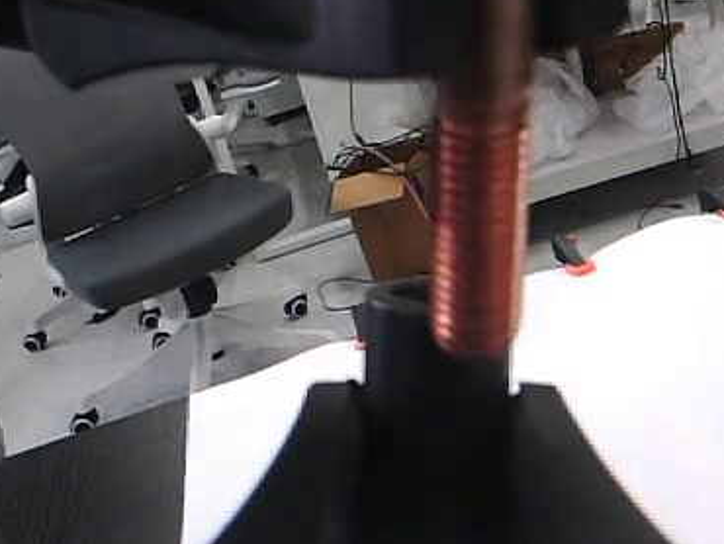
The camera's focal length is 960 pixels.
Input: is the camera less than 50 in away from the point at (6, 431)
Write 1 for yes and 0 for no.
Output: 0
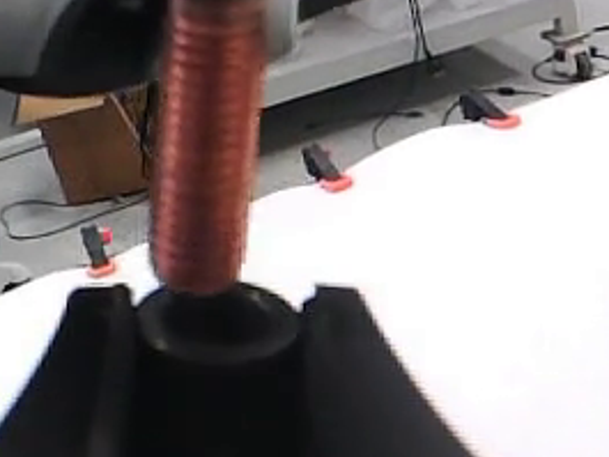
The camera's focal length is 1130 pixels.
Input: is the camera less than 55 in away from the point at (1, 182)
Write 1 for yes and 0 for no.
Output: 0
